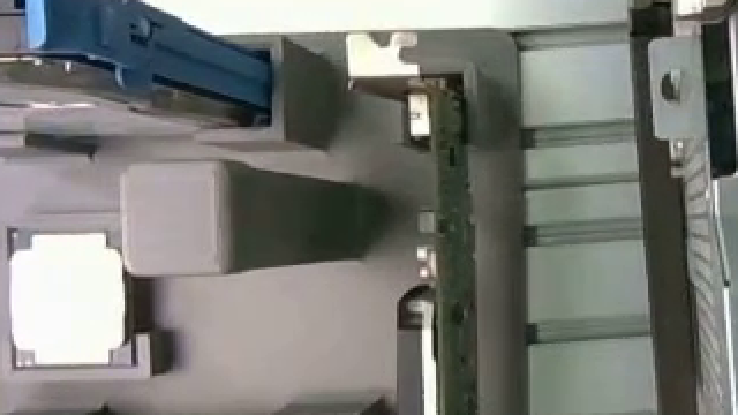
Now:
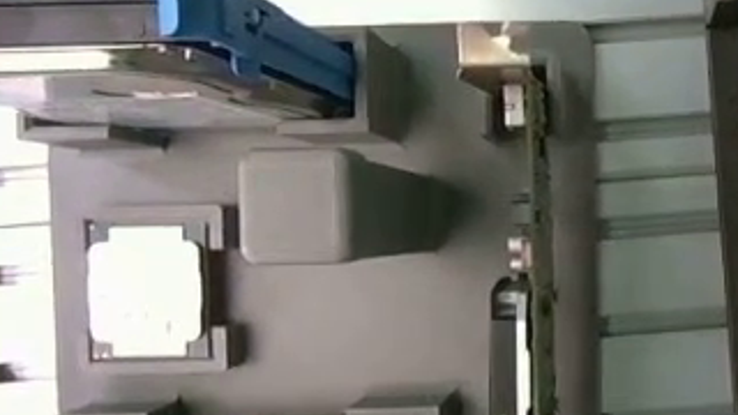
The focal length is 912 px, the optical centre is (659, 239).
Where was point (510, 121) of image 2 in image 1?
[416, 130]
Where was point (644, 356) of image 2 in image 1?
[571, 363]
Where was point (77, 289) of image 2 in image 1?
[0, 296]
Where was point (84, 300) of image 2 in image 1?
[6, 308]
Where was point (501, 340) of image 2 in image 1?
[407, 349]
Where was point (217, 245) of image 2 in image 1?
hidden
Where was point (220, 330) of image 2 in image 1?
[143, 338]
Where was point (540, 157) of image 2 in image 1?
[451, 166]
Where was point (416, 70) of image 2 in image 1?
[340, 77]
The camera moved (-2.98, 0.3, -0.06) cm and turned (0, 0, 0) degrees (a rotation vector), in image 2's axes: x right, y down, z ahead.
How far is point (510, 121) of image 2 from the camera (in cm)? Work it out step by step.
Same point in image 1: (416, 130)
Lens distortion: small
Corrected for the turn = (416, 130) rotated by (0, 0, 0) degrees = (416, 130)
Parallax in x = 416 - 510 = -94 px
Pixels from centre = 416 - 659 = -243 px
Depth = (focal length * move right - pixels from centre * move ahead) / parallax = (912 * (-2.98) - (-243) * (-0.06)) / (-94) = (-2717.76 - 14.58) / (-94) = -2732.34 / (-94) = 29.1 cm
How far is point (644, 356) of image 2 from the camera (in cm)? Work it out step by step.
Same point in image 1: (571, 363)
Lens distortion: small
Corrected for the turn = (571, 363) rotated by (0, 0, 0) degrees = (571, 363)
Parallax in x = 571 - 644 = -73 px
Pixels from centre = 571 - 659 = -88 px
Depth = (focal length * move right - pixels from centre * move ahead) / parallax = (912 * (-2.98) - (-88) * (-0.06)) / (-73) = (-2717.76 - 5.28) / (-73) = -2723.04 / (-73) = 37.3 cm
